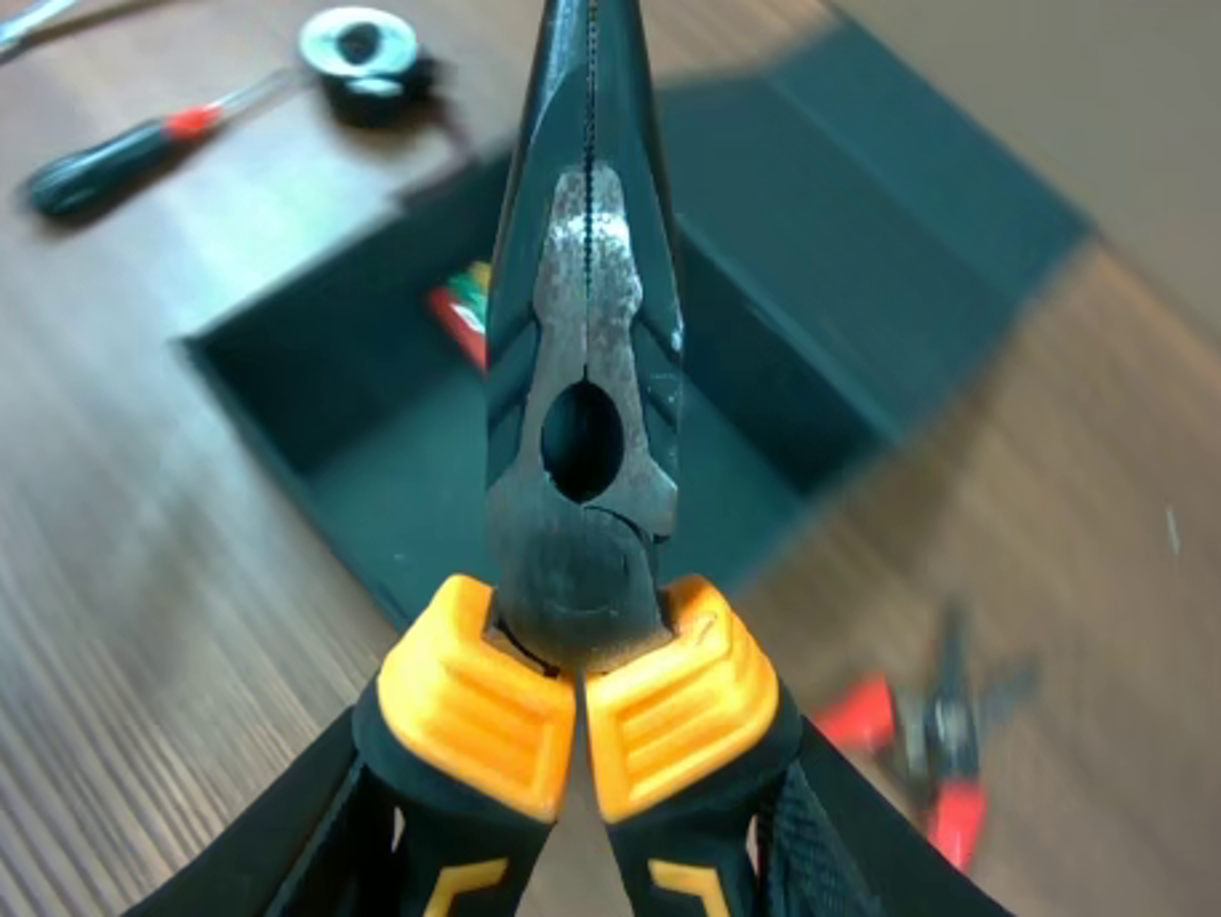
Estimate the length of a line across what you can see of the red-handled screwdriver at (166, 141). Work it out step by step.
True size ≈ 14.5 cm
Edges: (32, 209), (296, 77)
Apparent size = sqrt((296 - 32)^2 + (209 - 77)^2) = 295 px
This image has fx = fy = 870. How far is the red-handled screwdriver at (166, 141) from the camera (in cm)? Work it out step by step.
Distance = focal length * true size / apparent size = 870 * 14.5 / 295 = 42.8 cm
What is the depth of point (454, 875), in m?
0.077
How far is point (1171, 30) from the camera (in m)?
0.392
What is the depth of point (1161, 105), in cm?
41.3
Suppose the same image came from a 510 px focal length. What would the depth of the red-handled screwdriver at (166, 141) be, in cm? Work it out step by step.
Distance = focal length * true size / apparent size = 510 * 14.5 / 295 = 25.1 cm
